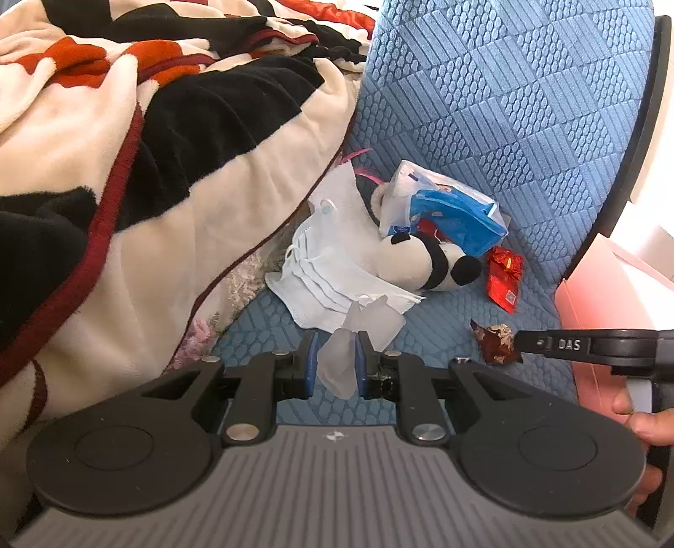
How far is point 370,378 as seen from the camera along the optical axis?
0.100 metres

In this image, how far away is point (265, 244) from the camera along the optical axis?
25.3 centimetres

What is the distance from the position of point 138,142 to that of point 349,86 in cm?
27.9

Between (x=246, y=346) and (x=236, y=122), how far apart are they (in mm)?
166

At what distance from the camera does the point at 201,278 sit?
18.1 centimetres

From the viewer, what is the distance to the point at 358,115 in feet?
1.120

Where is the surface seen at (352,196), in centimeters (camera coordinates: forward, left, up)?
(37.6, -1.8, 9.0)

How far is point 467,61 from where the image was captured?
27.7 cm

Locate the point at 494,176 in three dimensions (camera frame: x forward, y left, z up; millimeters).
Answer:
(353, -199, 118)

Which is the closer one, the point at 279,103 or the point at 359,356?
the point at 359,356

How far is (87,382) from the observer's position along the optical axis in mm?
86

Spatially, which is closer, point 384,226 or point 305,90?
point 305,90

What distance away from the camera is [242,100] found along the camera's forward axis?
199mm

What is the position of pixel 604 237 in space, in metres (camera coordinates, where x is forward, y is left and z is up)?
(0.299, -0.349, 0.043)

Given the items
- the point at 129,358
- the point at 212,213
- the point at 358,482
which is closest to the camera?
the point at 358,482

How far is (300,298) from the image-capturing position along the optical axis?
276 mm

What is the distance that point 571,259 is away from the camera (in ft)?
1.140

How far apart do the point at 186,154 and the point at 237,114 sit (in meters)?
0.057

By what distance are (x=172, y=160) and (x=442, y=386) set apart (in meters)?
0.161

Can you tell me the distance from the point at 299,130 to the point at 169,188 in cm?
14.5

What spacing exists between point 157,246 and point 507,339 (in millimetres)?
281

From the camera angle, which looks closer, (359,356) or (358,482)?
(358,482)

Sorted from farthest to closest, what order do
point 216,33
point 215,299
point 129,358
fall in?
1. point 216,33
2. point 215,299
3. point 129,358
